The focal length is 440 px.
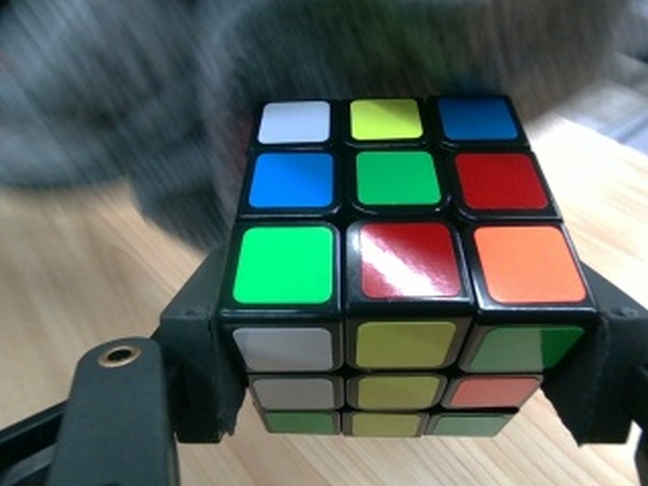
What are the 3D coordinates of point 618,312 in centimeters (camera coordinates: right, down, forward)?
(4.7, 1.1, 6.7)

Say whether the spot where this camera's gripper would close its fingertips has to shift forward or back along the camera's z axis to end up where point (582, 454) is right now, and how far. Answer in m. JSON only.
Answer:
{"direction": "forward", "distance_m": 0.074}

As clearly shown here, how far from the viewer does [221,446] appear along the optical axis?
0.584 ft

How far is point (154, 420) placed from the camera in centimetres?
5.4

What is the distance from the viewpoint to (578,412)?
0.239 feet

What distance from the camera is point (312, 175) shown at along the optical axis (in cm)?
8.5

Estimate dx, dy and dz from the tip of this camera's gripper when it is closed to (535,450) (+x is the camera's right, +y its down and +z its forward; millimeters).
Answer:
(77, 84, 74)

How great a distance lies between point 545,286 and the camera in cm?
6.9

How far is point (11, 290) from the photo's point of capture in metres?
0.229

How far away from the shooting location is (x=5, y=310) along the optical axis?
0.721 ft

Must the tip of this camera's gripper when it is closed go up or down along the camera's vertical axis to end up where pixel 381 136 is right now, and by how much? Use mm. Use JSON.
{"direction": "up", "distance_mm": 28}

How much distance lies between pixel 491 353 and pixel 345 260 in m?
0.030

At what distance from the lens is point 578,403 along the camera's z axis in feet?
0.239

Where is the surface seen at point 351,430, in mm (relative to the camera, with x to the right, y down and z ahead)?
(6, 43, 102)

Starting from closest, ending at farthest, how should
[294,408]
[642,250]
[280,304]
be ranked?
1. [280,304]
2. [294,408]
3. [642,250]

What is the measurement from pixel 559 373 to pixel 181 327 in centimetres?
6.7

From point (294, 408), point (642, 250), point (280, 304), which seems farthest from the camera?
point (642, 250)

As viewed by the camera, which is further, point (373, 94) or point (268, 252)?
point (373, 94)

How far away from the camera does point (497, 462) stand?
0.181 m

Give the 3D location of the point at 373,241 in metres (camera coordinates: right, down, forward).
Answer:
(0.009, 0.000, 0.075)

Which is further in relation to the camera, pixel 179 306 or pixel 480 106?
pixel 480 106

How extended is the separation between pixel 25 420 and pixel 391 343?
55 mm

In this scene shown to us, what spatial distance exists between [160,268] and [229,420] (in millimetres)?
188

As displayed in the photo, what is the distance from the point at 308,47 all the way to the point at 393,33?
21mm

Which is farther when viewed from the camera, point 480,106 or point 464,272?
point 480,106

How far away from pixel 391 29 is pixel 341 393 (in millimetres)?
85

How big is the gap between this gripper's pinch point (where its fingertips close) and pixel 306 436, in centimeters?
10.6
